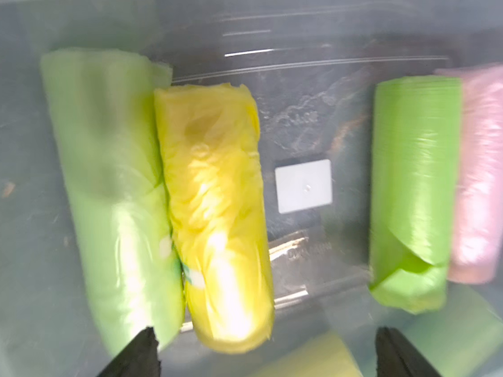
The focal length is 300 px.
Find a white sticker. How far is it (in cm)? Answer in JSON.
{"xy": [302, 186], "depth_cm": 20.7}
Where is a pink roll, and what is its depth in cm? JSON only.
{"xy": [489, 165], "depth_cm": 19.3}
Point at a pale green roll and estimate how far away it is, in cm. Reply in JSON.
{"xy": [108, 178], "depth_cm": 12.8}
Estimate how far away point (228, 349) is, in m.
0.171
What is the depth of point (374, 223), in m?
0.210
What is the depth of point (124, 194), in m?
0.132
